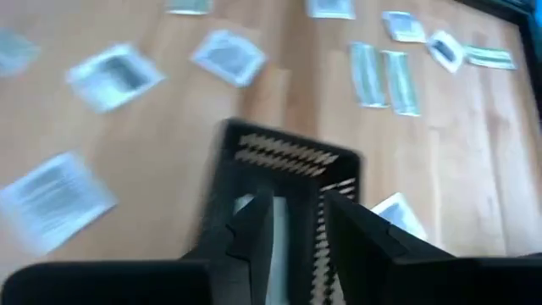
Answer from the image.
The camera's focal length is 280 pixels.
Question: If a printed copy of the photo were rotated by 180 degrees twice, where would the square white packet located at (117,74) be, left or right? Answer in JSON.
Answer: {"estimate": "left"}

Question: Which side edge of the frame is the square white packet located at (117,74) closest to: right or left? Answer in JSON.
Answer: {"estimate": "left"}

